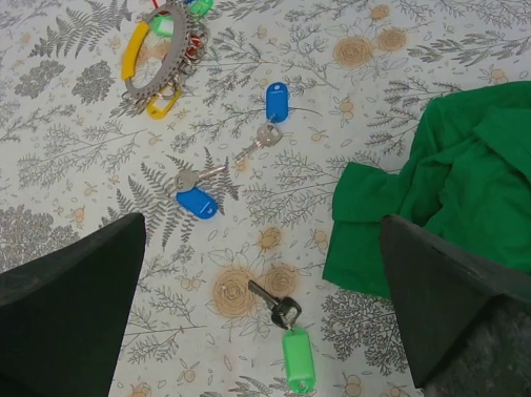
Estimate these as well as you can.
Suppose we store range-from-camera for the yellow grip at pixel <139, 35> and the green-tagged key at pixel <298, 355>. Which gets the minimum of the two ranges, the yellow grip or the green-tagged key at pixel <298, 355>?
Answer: the green-tagged key
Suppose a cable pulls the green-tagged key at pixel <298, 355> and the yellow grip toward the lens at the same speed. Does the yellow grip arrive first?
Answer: no
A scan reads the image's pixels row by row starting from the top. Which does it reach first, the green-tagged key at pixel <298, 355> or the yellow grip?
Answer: the yellow grip
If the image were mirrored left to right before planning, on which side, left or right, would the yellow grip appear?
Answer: right
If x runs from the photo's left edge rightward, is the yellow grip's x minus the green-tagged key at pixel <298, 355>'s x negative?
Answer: yes
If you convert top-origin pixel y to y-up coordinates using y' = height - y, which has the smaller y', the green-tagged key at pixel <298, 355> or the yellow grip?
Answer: the green-tagged key
